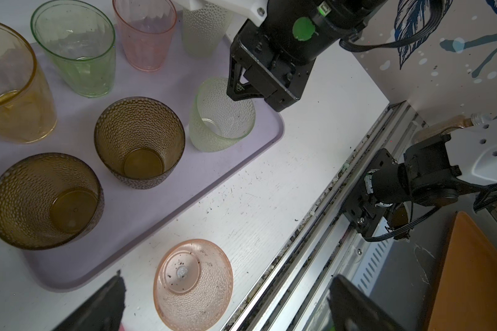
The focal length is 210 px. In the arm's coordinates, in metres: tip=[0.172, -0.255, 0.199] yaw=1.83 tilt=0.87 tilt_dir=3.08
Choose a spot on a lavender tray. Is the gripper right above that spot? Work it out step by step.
Lavender tray: at (204, 177)
Spot straight below the gripper: (171, 262)
Gap right in the image ≈ 0.037 m
Gap up in the image ≈ 0.105 m
Image right, in the arm's axes = (cos(yaw), sin(yaw)) = (cos(1.83), sin(1.83)) = (-0.256, 0.967)
Image up, in the arm's axes = (-sin(yaw), cos(yaw)) = (-0.967, -0.256)
Move = gap right × image right + gap up × image up = 0.037 × (-0.256, 0.967) + 0.105 × (-0.967, -0.256) = (-0.111, 0.009) m
Target = tip + move = (0.172, -0.255) + (-0.111, 0.009) = (0.061, -0.246) m
Length of the move = √((-0.111)² + 0.009²) = 0.111 m
Lined up (within 0.02 m)? 0.111 ≥ 0.02, so no
